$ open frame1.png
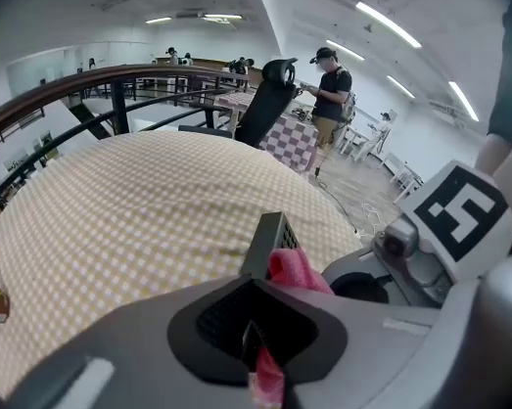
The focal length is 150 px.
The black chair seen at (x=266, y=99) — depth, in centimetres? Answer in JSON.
{"estimate_cm": 80.5}
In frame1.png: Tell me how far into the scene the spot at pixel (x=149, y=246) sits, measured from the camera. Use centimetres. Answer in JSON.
{"estimate_cm": 21.5}
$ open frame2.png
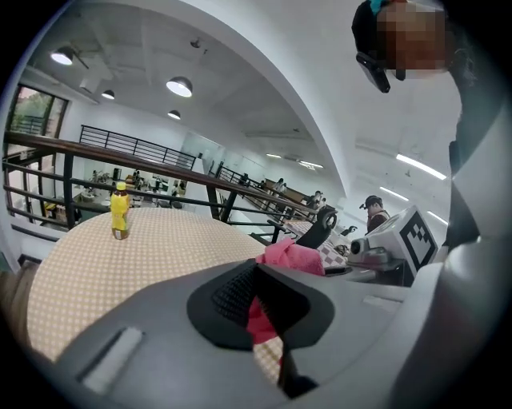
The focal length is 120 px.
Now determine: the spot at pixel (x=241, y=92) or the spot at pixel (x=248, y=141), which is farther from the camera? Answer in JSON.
{"estimate": "spot at pixel (x=248, y=141)"}
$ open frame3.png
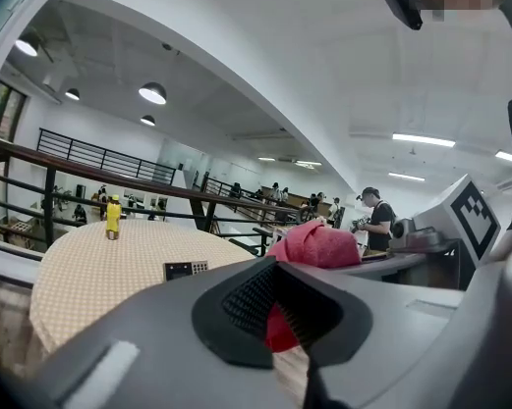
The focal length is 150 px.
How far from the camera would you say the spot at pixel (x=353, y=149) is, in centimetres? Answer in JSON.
{"estimate_cm": 451.0}
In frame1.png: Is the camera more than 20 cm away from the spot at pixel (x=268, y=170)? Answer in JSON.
{"estimate": true}
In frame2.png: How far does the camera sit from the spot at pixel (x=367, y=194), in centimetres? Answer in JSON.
{"estimate_cm": 472.3}
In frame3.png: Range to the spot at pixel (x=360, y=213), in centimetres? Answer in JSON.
{"estimate_cm": 549.3}
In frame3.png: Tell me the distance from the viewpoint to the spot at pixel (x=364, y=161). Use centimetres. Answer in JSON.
{"estimate_cm": 505.3}
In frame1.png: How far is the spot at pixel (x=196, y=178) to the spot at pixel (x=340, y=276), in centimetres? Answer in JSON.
{"estimate_cm": 34.3}
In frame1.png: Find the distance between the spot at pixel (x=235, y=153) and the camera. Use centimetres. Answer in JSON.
{"estimate_cm": 48.3}
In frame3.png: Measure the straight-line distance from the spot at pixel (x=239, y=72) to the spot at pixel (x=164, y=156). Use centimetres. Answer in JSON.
{"estimate_cm": 645.9}
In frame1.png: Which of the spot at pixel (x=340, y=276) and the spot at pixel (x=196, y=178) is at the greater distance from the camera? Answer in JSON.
{"estimate": "spot at pixel (x=196, y=178)"}
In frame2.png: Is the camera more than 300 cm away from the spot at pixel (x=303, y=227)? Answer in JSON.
{"estimate": false}
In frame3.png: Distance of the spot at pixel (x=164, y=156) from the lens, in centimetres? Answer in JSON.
{"estimate_cm": 616.5}
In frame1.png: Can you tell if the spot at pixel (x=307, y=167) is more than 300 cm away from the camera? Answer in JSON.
{"estimate": false}
